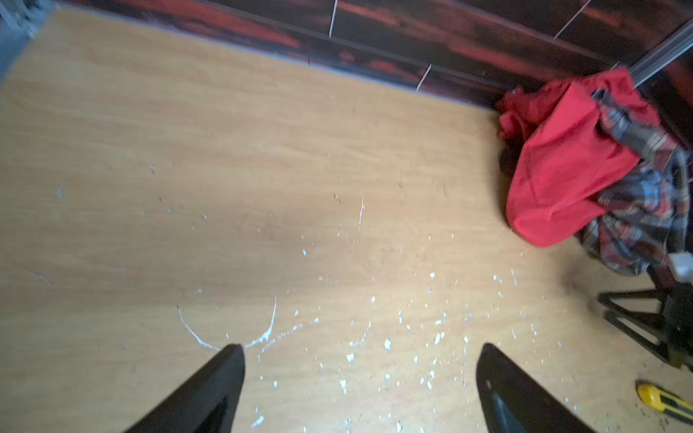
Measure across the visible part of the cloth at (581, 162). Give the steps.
Physical size ≈ 25.1 cm
Edges: (564, 79), (593, 219)
Apparent size = √((593 − 564)² + (219 − 79)²) = 143 px
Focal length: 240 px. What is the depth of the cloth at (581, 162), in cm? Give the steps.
Depth = focal length × physical size ÷ apparent size = 240 × 25.1 ÷ 143 = 42.1 cm
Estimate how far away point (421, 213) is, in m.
0.41
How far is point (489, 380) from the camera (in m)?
0.08
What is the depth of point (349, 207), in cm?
36.7
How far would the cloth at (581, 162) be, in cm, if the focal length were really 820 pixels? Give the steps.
Depth = focal length × physical size ÷ apparent size = 820 × 25.1 ÷ 143 = 143.9 cm
